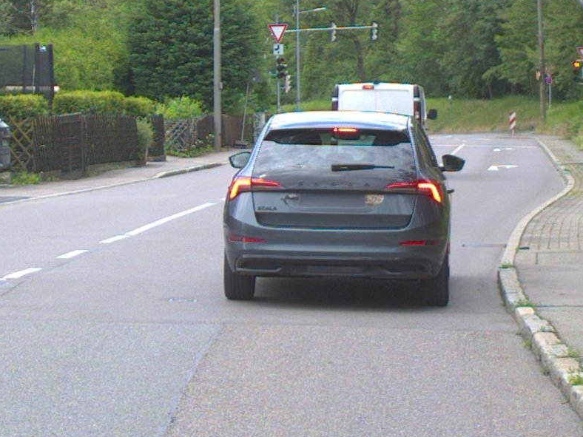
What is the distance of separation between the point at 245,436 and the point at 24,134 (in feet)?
110

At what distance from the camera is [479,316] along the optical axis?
18.6 m

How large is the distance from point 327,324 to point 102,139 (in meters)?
35.7

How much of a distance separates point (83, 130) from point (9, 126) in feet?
18.7

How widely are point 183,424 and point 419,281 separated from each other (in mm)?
6208

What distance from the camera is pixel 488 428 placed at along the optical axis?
12248mm

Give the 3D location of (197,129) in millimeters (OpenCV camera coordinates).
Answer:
(-2619, -2490, 71168)

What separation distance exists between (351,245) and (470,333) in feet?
4.03

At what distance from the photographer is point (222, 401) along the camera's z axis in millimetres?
13150

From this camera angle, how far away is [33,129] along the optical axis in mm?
47700

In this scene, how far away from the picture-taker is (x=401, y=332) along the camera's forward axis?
56.8ft

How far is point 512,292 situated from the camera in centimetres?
2103

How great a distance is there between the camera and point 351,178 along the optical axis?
59.8 feet

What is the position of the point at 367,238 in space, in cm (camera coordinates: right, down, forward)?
(54, 14, 1822)

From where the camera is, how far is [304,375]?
47.2 feet

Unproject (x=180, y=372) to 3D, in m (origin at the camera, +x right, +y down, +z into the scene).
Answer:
(-0.64, 0.88, 14.65)

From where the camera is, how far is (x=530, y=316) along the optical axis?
732 inches
